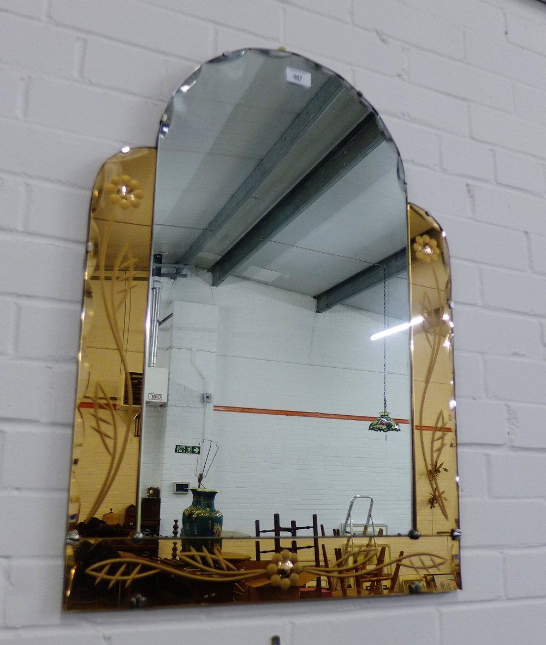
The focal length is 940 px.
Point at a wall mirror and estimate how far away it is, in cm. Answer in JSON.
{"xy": [262, 355], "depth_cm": 116.7}
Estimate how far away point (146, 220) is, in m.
1.136
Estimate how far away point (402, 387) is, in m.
1.235
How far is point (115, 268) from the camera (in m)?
1.114
